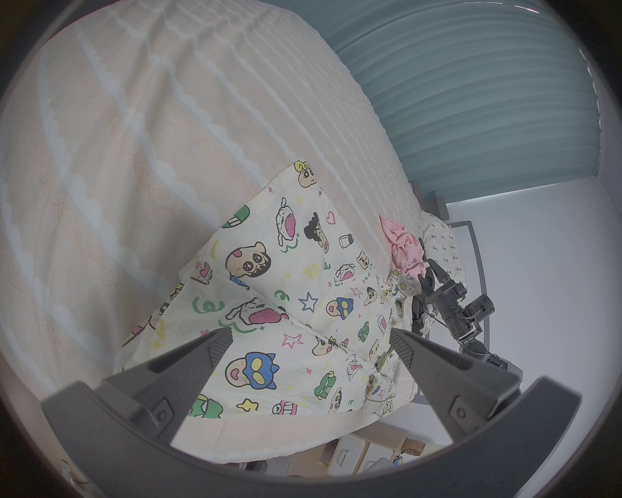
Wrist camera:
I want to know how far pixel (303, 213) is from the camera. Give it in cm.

23.0 cm.

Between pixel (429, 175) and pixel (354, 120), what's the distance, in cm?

135.2 cm.

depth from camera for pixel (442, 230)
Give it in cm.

112.6 cm.

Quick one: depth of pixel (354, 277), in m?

0.307 m.

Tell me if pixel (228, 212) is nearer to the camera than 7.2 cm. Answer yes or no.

No.

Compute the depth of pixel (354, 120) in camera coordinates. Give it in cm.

48.1 cm.

